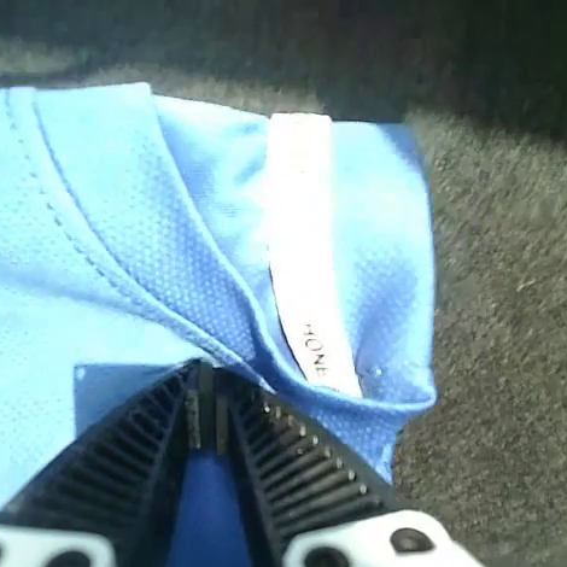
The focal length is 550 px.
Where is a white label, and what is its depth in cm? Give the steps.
Pixel: (298, 163)
Endpoints: (269, 260), (332, 253)
Apparent size = sqrt((332 - 269)^2 + (260 - 253)^2) = 63 px
Actual size: about 1.4 cm
Distance from the camera = focal length * actual size / apparent size = 550 * 1.4 / 63 = 12.2 cm
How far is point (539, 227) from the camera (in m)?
0.131
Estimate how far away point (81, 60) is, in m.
0.118
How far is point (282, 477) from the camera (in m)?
0.092
